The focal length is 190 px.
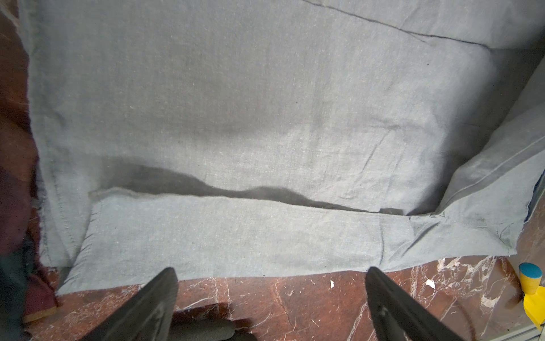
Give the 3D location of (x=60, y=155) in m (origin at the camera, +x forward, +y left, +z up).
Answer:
(0.137, 0.151, 0.009)

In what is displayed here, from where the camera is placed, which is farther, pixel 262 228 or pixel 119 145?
pixel 262 228

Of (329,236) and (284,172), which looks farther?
(329,236)

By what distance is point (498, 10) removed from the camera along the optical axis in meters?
0.22

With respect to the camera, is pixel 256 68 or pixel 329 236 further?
pixel 329 236

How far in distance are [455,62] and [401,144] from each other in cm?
10.4

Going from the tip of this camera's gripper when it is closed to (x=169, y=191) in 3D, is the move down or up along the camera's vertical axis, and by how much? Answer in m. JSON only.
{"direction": "up", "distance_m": 0.034}

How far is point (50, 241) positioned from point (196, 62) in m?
0.17

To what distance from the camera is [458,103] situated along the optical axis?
22.8 centimetres

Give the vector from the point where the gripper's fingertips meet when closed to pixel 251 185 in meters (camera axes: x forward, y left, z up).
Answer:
(0.085, 0.018, 0.037)

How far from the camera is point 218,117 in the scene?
0.16 meters

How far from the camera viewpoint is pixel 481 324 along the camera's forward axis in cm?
37.7

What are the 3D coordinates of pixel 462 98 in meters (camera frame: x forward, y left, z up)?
(0.228, -0.228, 0.080)

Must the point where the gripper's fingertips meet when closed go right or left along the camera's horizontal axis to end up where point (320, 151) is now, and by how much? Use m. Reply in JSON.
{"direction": "right", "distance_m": 0.049}

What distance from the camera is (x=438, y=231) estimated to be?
0.26 meters

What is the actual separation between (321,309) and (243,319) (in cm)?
10.0

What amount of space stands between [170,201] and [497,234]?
1.558ft

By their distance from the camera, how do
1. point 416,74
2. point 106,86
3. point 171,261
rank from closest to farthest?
point 106,86, point 171,261, point 416,74

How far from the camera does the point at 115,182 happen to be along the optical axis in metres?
0.15

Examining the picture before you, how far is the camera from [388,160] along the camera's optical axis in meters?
0.22

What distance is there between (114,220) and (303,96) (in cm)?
18.8

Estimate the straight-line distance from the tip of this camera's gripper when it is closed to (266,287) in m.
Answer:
0.14

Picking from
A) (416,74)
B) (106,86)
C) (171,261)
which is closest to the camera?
(106,86)

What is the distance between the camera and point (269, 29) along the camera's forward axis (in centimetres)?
16.1

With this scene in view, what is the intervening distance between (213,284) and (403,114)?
263 millimetres

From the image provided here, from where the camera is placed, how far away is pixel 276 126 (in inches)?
6.97

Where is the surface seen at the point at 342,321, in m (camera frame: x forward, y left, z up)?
(0.260, -0.096, -0.193)
